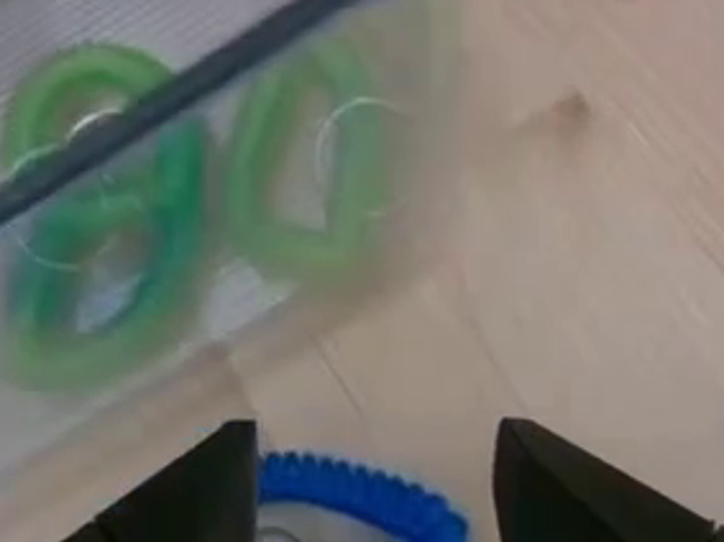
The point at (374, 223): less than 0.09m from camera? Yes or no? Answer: no
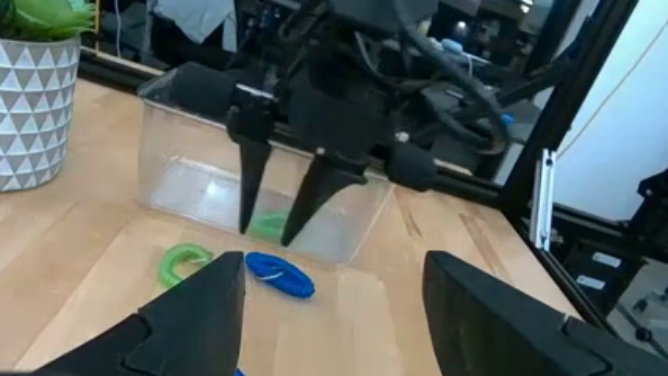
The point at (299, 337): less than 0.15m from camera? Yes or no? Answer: no
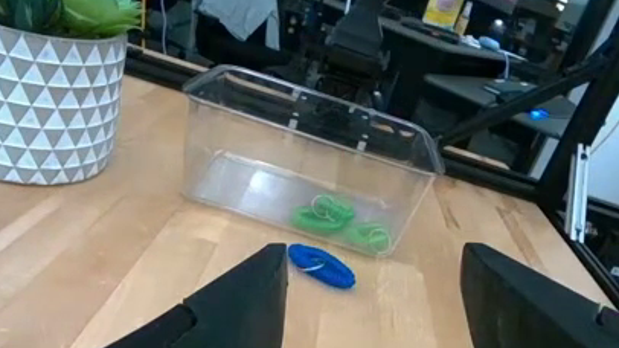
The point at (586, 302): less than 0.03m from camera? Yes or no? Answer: no
